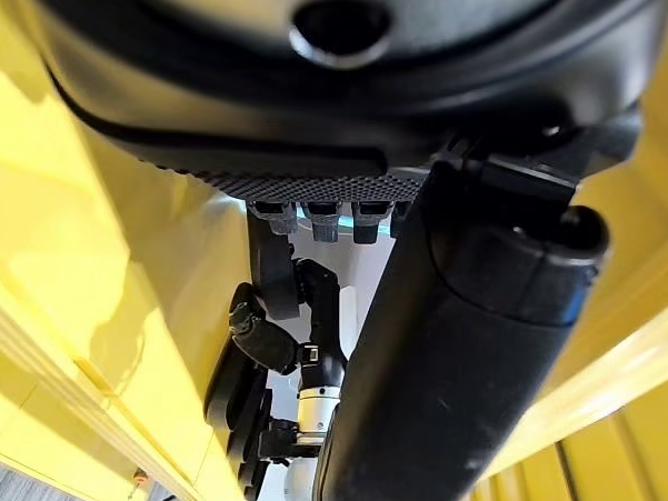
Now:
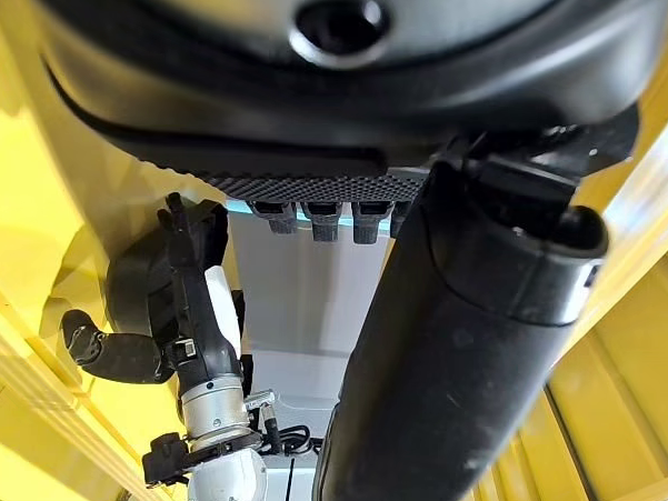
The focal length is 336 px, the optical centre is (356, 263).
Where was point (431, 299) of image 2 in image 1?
on the gripper
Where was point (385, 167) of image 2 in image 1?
on the gripper
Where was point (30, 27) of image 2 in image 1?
hidden
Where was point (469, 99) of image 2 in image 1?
on the gripper
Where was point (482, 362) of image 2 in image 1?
on the gripper
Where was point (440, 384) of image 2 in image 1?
on the gripper
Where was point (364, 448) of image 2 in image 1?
on the gripper
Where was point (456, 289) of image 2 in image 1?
on the gripper
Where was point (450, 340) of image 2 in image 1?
on the gripper
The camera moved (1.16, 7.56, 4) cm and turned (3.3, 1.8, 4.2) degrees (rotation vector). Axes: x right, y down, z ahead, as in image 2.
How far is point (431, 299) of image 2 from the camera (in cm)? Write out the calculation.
Match in image 1: it moves with the camera, so can't triangulate
Estimated depth ≈ 6.8 cm
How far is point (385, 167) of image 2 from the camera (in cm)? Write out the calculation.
Match in image 1: it moves with the camera, so can't triangulate
Estimated depth ≈ 6.6 cm
